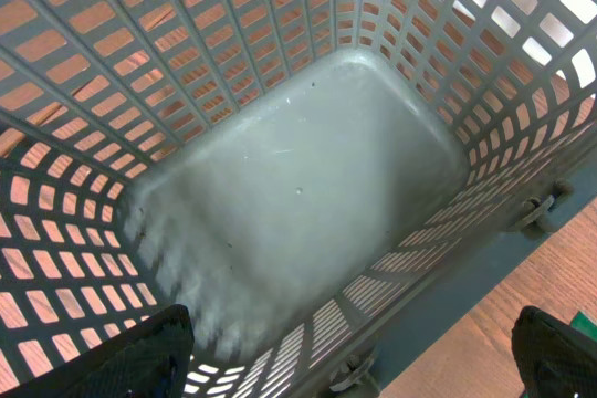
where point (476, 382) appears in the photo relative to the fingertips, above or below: below
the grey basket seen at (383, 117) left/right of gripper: right
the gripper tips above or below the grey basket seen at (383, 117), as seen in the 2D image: below
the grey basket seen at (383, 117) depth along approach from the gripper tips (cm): 35
